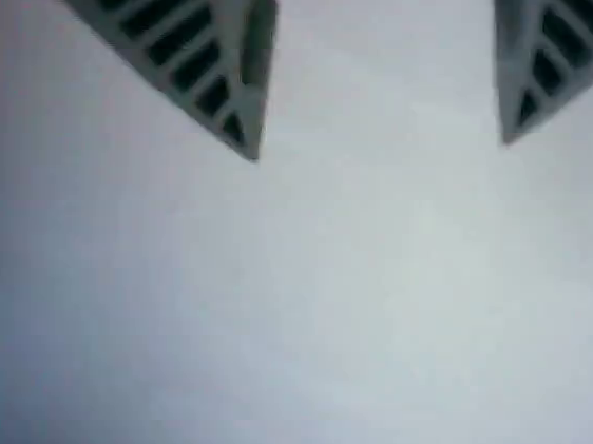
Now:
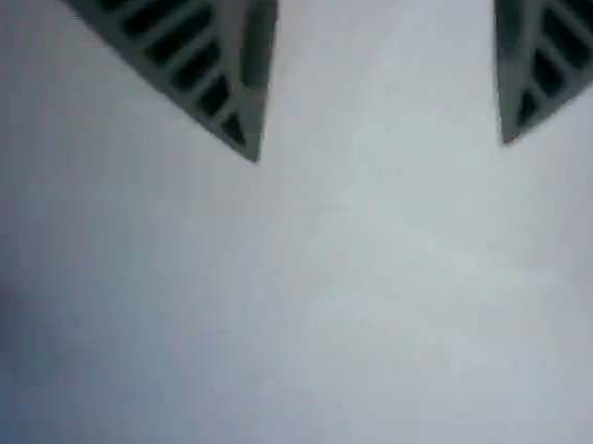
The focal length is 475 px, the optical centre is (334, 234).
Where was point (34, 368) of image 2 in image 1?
out of view
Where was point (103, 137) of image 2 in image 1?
[118, 194]
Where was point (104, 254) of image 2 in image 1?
[102, 322]
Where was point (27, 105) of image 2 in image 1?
[41, 156]
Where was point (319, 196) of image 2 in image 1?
[345, 271]
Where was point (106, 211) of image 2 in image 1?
[110, 273]
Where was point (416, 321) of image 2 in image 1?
[451, 421]
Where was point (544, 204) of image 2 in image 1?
[586, 294]
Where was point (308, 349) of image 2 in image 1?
out of view
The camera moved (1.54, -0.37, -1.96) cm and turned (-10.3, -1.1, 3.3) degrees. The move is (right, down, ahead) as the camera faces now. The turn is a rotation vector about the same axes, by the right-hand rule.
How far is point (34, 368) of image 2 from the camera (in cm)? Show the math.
Same point in image 1: out of view, so can't triangulate
Depth by eye ≈ 18.6 cm
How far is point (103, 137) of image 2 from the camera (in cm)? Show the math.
Same point in image 1: (118, 194)
Lens distortion: small
Without the rotation = (118, 194) rotated by (10.3, 1.1, -3.3) degrees = (118, 119)
Disparity in y = 119 − 137 = -18 px
Pixels from centre = 119 − 234 = -115 px
Depth = (focal length × move down − pixels from centre × move ahead) ÷ disparity = (475 × (-0.37) − (-115) × (-1.96)) ÷ (-18) = (-175.75 − 225.4) ÷ (-18) = -401.15 ÷ (-18) = 22.3 cm
